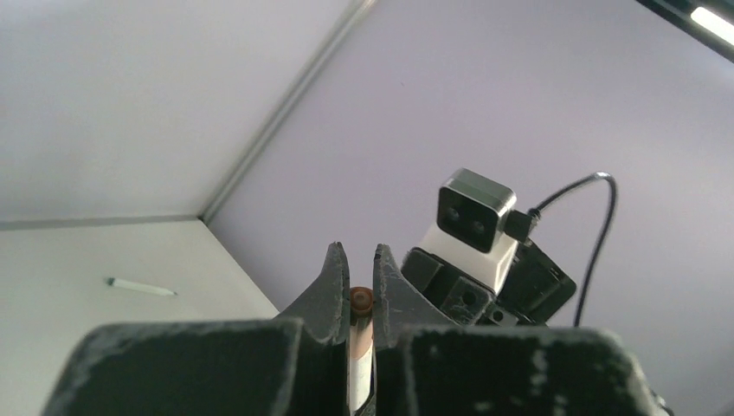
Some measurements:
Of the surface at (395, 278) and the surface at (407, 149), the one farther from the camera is the surface at (407, 149).
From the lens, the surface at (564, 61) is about 707 mm away.
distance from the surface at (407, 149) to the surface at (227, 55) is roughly 394 mm
